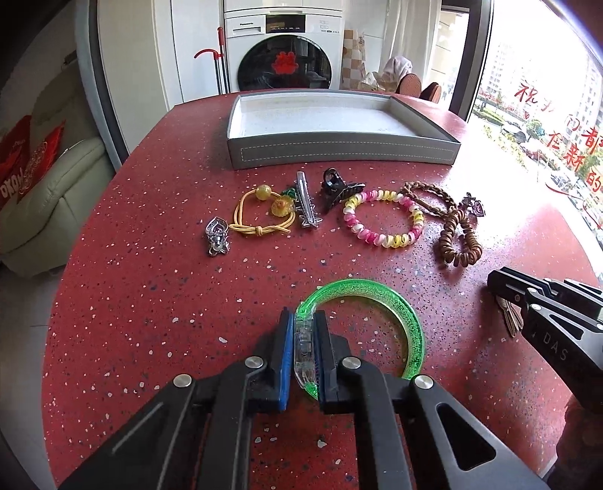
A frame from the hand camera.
Compare the spot at pixel [239, 164] with the red speckled table at pixel [151, 302]: which one is closer to the camera?
a. the red speckled table at pixel [151, 302]
b. the spot at pixel [239, 164]
a.
Check: the grey tray at pixel [347, 149] nearer than 0.1 metres to camera?
a. No
b. Yes
a.
How far off is the spot at pixel [296, 392] from whoever took this picture?
a. 0.213 metres
b. 0.425 metres
c. 0.107 metres
c.
Distance from camera to the spot at pixel [453, 328]: does it exceed 0.05 metres?
a. Yes
b. No
a.
the camera and the silver hair clip at pixel [305, 204] more than 0.08 metres apart?
a. No
b. Yes
b.
